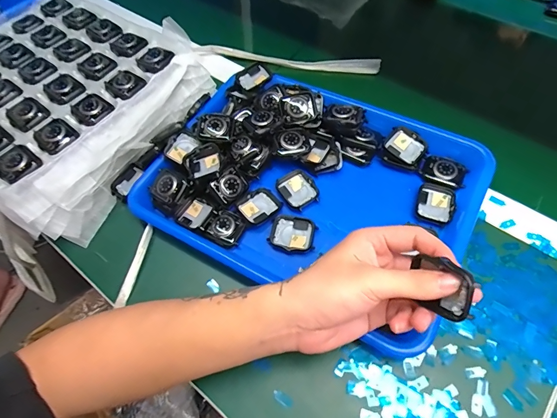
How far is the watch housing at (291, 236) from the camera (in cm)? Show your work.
Endpoints: (270, 233), (314, 233)
True size ≈ 4.6 cm
Size in pixels = 314 - 270 = 44 px
Focal length ≈ 360 px
Distance from the camera = focal length × true size / size in pixels = 360 × 4.6 / 44 = 37.6 cm
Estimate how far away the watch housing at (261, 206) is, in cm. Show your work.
Endpoints: (242, 216), (273, 194)
True size ≈ 4.1 cm
Size in pixels = √((273 - 242)² + (216 - 194)²) = 38 px
Distance from the camera = focal length × true size / size in pixels = 360 × 4.1 / 38 = 38.8 cm
